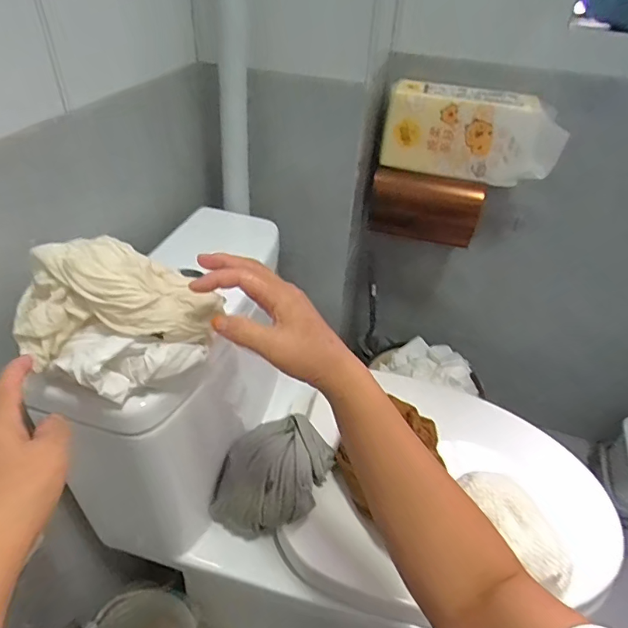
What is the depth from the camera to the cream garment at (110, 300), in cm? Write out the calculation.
Opposite edges: (13, 335), (223, 299)
Physical span across the line of sight ≈ 18.7 cm
Span in pixels = √((223 − 13)² + (335 − 299)²) = 213 px
Focal length ≈ 460 px
Depth = focal length × physical span / span in pixels = 460 × 18.7 / 213 = 40.4 cm
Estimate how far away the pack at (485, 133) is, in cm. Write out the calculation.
Opposite edges: (385, 117), (565, 145)
Physical span across the line of sight ≈ 32.5 cm
Span in pixels = √((565 − 385)² + (145 − 117)²) = 182 px
Depth = focal length × physical span / span in pixels = 460 × 32.5 / 182 = 82.1 cm
